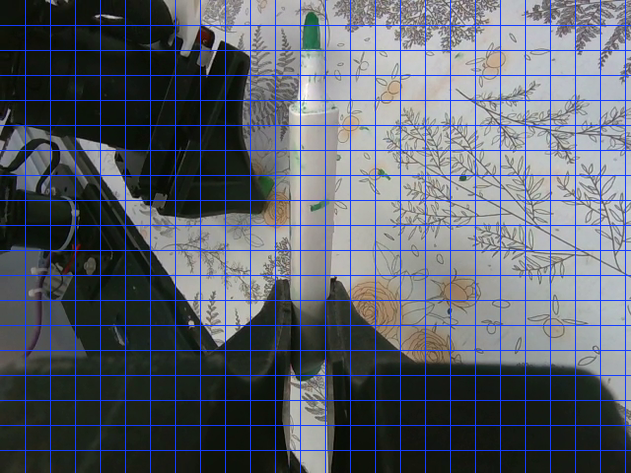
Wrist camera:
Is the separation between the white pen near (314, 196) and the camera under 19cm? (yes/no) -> yes
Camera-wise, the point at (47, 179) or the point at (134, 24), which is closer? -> the point at (134, 24)
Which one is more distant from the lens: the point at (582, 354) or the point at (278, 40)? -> the point at (278, 40)
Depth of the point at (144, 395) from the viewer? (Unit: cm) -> 3.2cm
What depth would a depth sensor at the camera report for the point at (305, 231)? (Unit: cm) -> 10.6cm
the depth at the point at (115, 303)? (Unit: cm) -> 39.4cm
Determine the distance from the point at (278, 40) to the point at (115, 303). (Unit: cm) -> 29.8cm
